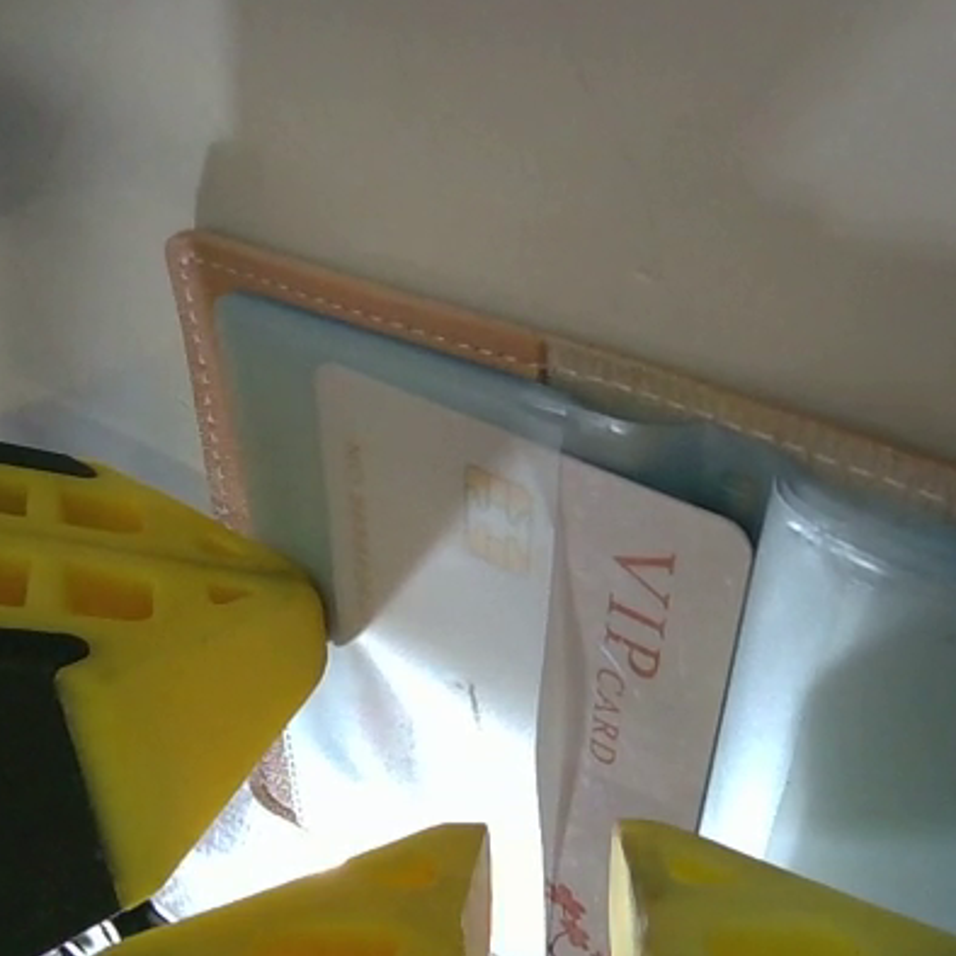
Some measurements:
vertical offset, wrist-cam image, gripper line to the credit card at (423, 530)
2.2 cm up

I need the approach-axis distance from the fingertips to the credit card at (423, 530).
3.0 cm

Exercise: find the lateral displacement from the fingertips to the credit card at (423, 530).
1.5 cm to the left

